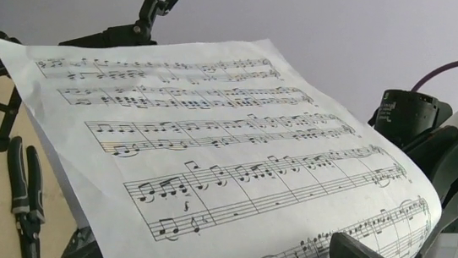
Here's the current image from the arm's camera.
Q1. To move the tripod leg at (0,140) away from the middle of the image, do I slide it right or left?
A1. left

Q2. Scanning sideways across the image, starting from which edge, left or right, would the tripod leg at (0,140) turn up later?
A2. right

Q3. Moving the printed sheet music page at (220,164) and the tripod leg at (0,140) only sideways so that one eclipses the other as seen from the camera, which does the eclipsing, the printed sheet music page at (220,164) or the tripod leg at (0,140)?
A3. the printed sheet music page

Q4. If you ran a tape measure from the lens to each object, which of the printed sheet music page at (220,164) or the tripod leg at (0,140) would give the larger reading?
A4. the tripod leg

